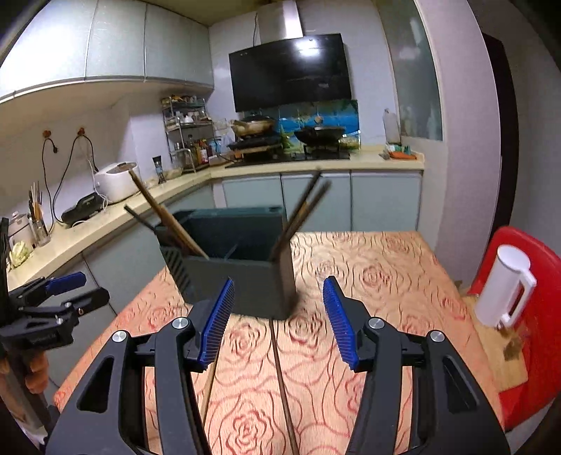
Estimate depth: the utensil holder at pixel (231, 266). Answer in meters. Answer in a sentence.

The camera's distance to the utensil holder at pixel (231, 266) comes out to 0.287 metres.

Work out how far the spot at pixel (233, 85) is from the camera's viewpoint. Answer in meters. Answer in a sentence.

The z-distance from the camera to the spot at pixel (233, 85) is 1.336 metres.

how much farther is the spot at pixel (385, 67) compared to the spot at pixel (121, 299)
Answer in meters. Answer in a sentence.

Along the optical axis, the spot at pixel (385, 67) is offset behind the spot at pixel (121, 299) by 0.422 metres.

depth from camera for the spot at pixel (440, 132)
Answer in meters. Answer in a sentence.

The range from the camera to the spot at pixel (440, 132) is 0.624 metres.

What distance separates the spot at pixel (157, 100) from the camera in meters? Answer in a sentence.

Seen from the camera, the spot at pixel (157, 100) lies at a depth of 1.135 metres.

